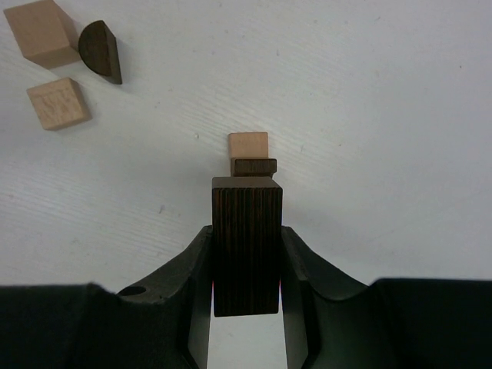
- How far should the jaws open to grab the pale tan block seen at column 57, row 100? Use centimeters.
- 3.2 cm
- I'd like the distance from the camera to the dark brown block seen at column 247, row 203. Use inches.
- 5.1 in
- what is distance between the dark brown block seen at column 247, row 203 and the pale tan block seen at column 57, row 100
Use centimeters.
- 16.6 cm
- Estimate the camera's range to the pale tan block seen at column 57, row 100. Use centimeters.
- 20.5 cm
